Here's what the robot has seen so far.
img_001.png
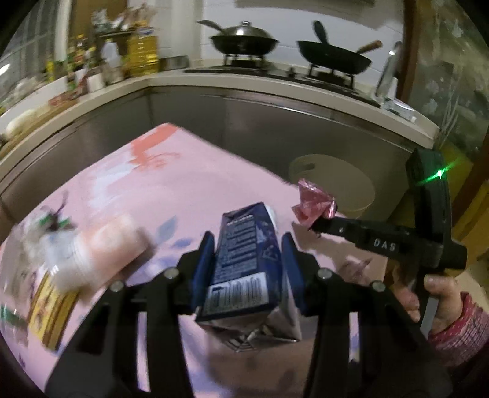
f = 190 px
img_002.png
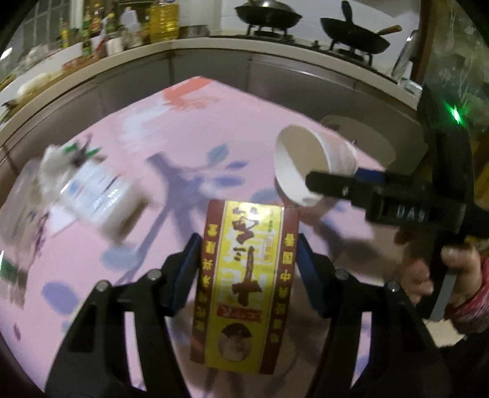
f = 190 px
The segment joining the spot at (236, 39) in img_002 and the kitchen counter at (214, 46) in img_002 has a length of 0.095m.
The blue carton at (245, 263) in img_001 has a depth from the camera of 0.094m.
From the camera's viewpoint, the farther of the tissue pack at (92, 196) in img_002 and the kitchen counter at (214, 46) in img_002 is the kitchen counter.
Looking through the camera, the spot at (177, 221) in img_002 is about 0.178m away.
